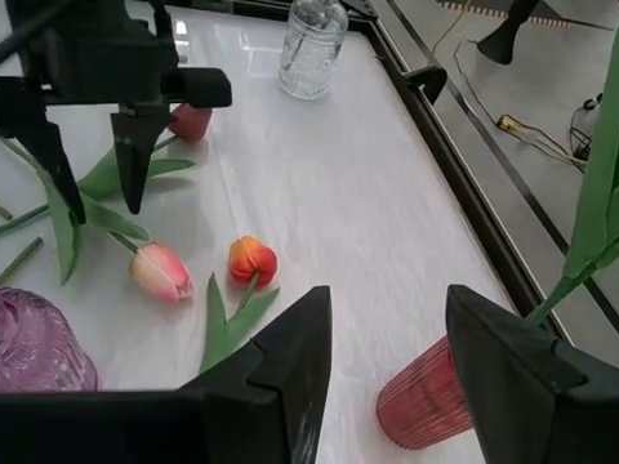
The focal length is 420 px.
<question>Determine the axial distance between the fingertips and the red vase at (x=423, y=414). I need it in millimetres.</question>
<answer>103 mm</answer>
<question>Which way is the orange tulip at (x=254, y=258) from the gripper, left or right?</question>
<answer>Left</answer>
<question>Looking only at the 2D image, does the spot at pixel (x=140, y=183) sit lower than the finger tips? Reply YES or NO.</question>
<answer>NO</answer>
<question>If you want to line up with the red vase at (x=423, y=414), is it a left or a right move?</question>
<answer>Right</answer>
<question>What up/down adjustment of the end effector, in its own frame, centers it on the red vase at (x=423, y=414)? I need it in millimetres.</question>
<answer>Down 137 mm</answer>
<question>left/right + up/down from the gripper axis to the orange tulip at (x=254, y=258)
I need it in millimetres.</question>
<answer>Left 83 mm; down 72 mm</answer>
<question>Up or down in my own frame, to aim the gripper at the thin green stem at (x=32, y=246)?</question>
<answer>Down</answer>
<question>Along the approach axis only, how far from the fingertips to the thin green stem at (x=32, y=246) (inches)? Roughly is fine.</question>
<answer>7 in</answer>
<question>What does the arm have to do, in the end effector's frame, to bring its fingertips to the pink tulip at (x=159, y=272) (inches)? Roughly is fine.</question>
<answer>Left 6 in; down 3 in; forward 6 in</answer>
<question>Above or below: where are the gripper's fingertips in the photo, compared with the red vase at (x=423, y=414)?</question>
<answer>Above</answer>
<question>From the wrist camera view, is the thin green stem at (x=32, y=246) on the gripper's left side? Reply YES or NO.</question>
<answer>YES</answer>
